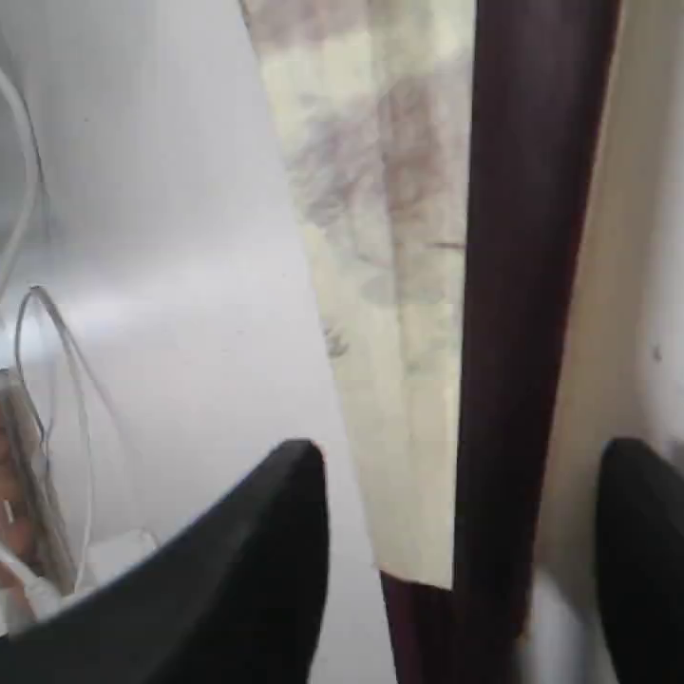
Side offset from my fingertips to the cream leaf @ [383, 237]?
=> Left: 1.2 cm
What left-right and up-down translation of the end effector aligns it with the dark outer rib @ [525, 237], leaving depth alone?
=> Right: 0.9 cm / up: 3.8 cm
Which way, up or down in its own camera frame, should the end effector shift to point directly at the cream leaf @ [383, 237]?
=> Up
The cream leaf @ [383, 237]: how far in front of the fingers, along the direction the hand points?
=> 2.6 cm
